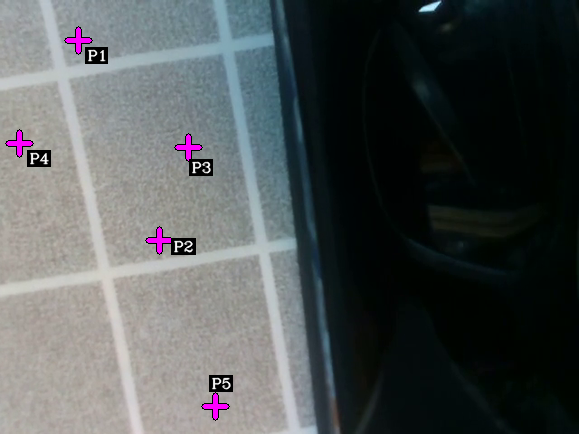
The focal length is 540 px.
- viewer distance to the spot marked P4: 5.1 inches
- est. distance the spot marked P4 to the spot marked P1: 1.1 inches
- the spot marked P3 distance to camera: 5.1 inches
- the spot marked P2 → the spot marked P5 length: 1.7 inches
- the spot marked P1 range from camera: 5.0 inches
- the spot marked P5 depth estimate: 5.4 inches
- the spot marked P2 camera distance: 5.2 inches
